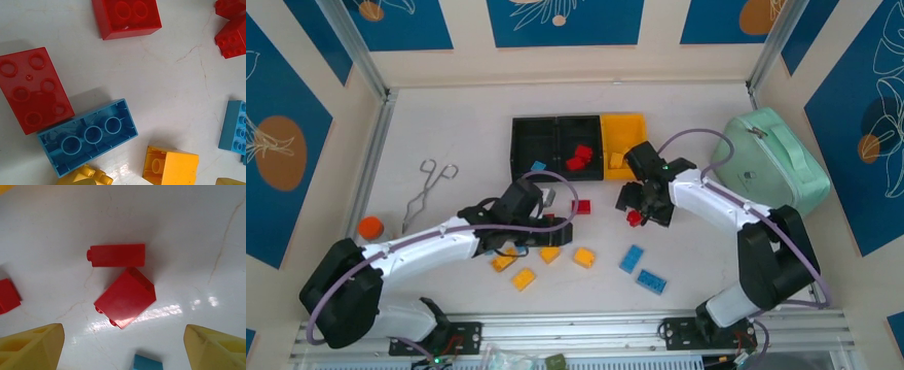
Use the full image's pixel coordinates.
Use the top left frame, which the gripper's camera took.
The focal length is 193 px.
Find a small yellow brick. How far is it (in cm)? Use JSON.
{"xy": [171, 168], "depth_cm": 16.2}
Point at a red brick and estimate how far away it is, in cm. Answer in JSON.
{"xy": [32, 90], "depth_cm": 11.8}
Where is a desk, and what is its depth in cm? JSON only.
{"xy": [181, 88], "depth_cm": 20.6}
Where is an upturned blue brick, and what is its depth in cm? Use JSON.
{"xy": [88, 136], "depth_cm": 13.7}
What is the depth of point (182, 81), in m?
0.206
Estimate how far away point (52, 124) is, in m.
0.124
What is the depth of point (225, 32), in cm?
22.0
